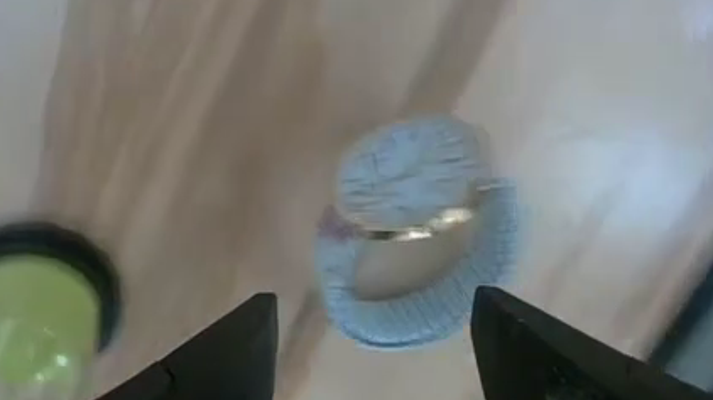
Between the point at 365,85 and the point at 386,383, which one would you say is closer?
the point at 365,85

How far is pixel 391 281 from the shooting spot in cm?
17.4

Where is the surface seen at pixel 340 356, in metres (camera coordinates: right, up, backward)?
(-0.006, -0.055, -0.190)

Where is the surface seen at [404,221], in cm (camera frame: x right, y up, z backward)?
(1.4, -0.7, -16.9)

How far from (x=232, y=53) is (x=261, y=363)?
89mm

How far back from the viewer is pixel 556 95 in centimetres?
17.7

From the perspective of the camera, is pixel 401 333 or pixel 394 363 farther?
pixel 394 363

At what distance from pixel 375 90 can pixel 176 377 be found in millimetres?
110

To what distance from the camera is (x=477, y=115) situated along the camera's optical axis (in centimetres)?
17.1

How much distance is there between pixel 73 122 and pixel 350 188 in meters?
0.08

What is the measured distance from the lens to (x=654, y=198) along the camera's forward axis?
204mm

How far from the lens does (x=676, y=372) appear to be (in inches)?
9.39

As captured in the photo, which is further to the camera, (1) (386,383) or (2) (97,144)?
(1) (386,383)

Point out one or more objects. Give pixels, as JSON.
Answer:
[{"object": "clear ring", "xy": [416, 237]}]

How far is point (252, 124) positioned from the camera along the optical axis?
152mm

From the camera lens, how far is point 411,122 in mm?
165

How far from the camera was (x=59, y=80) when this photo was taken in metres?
0.13

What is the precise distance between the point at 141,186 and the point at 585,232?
0.500 ft
